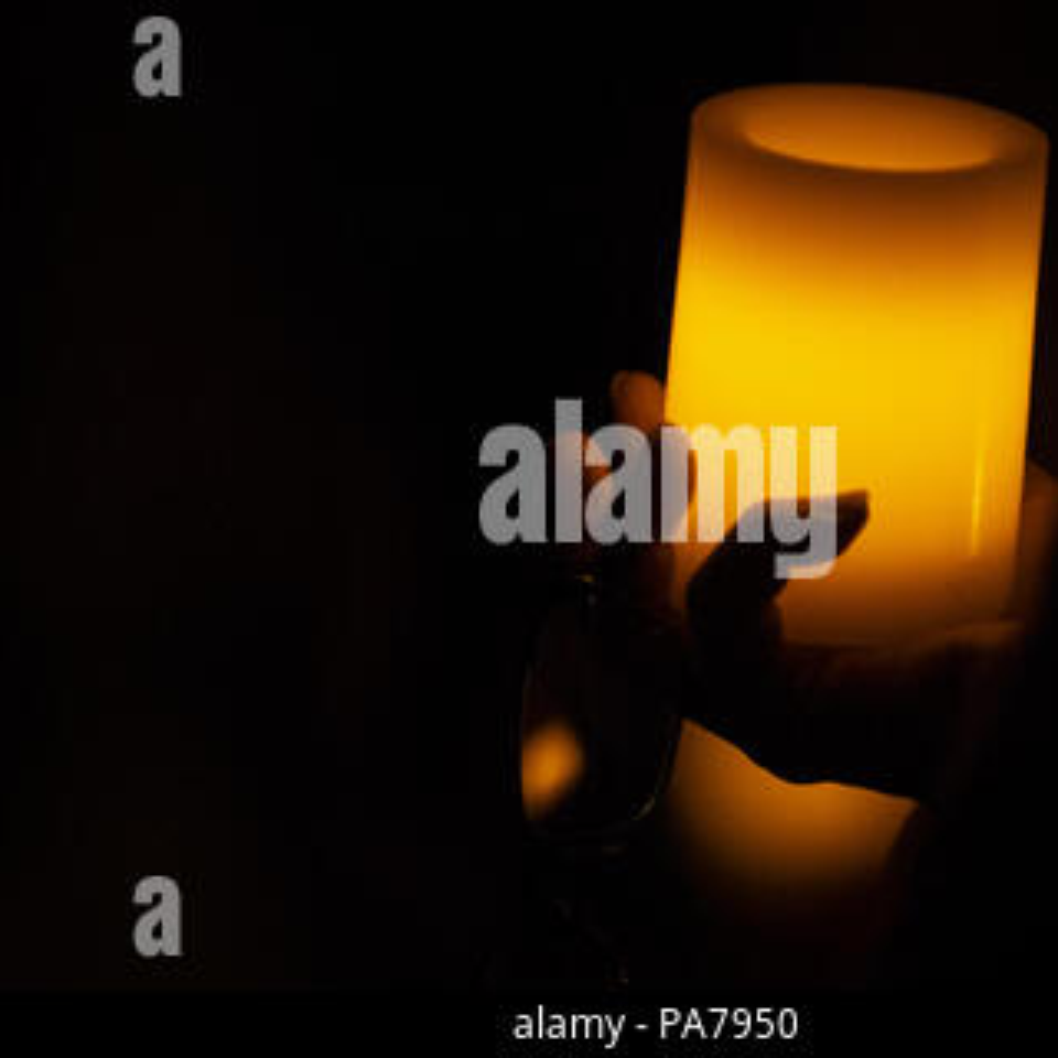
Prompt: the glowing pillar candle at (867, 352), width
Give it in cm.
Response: 7.2

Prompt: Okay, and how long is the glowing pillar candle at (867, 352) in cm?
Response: 15.5

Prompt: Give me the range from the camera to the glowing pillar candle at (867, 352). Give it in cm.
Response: 52.4

